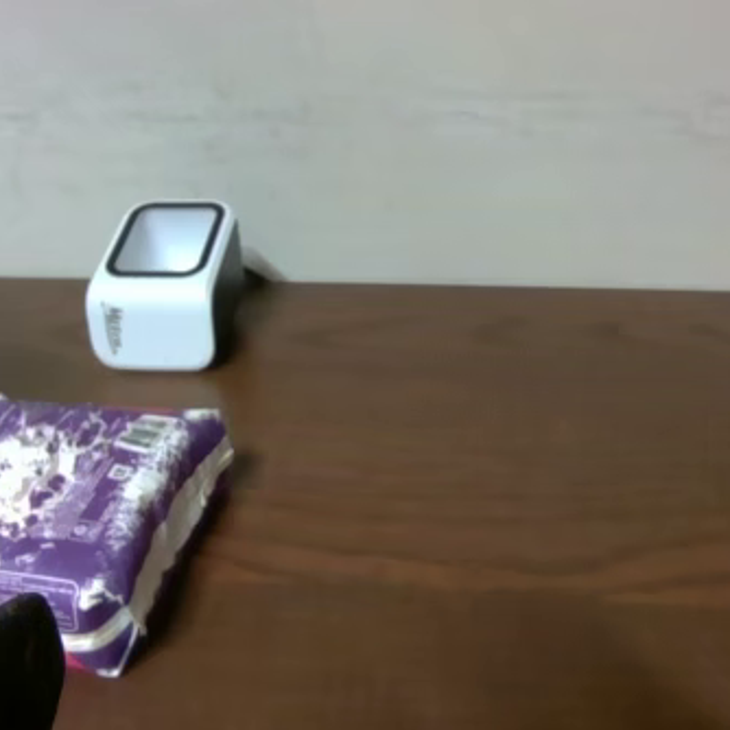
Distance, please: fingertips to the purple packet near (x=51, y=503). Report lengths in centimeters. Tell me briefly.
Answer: The Euclidean distance from the gripper fingertips to the purple packet near (x=51, y=503) is 23 cm.
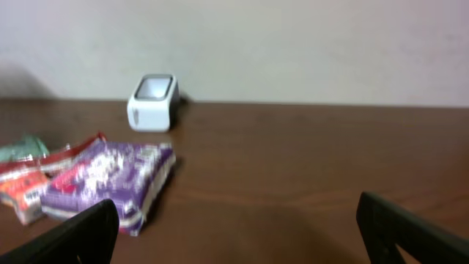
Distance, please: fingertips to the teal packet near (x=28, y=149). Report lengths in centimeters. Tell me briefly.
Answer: The Euclidean distance from the gripper fingertips to the teal packet near (x=28, y=149) is 43 cm.
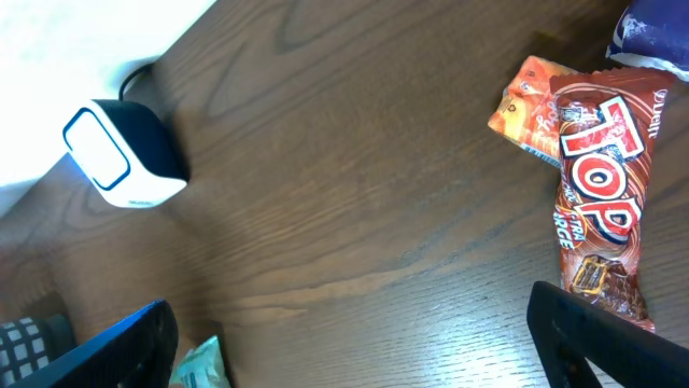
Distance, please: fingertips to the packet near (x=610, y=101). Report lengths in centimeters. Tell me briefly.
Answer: The Euclidean distance from the gripper fingertips to the packet near (x=610, y=101) is 19 cm.
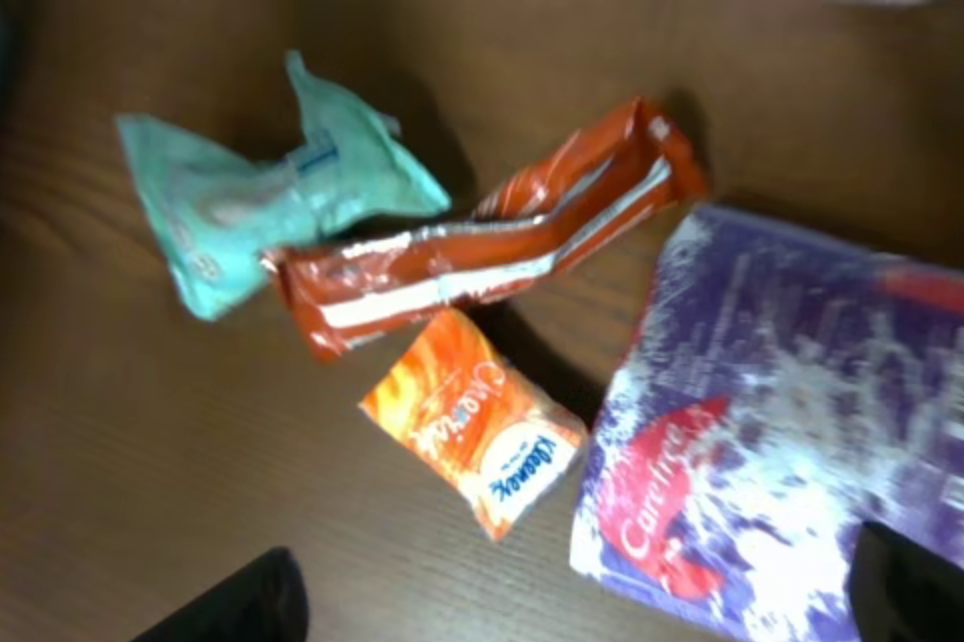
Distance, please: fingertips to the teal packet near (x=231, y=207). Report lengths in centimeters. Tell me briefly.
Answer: The Euclidean distance from the gripper fingertips to the teal packet near (x=231, y=207) is 22 cm.
